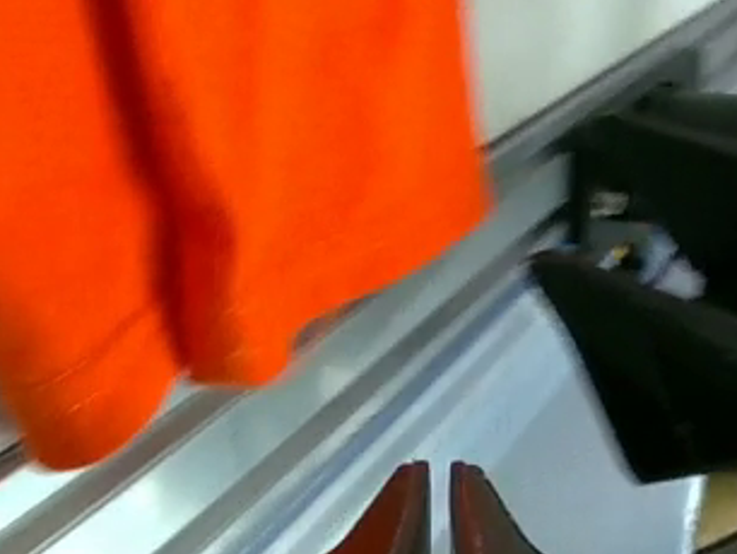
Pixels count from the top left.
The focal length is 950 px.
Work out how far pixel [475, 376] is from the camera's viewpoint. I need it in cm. About 34.5 cm
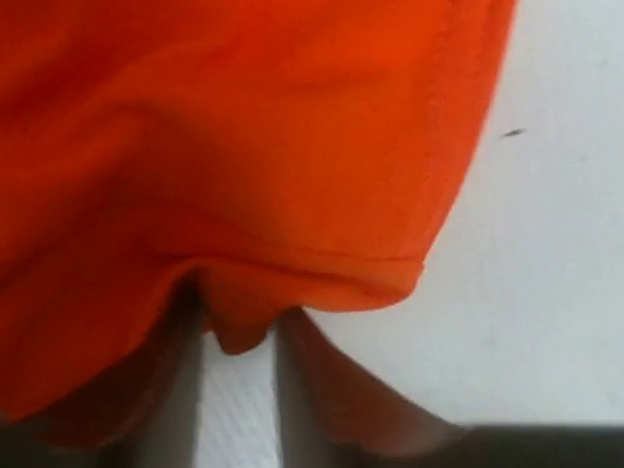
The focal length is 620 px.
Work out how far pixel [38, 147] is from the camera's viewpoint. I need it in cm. About 12.0 cm
